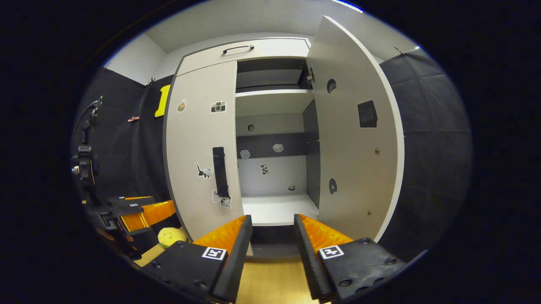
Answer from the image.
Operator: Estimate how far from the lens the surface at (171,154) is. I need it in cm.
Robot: 32.0 cm
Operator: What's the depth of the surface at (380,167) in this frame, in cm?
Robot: 12.6 cm
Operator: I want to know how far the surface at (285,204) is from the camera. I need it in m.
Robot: 0.508 m
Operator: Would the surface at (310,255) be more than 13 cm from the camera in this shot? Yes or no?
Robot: no
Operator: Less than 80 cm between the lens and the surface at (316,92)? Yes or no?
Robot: yes
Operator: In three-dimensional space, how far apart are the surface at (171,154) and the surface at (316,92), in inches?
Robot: 18.2 in
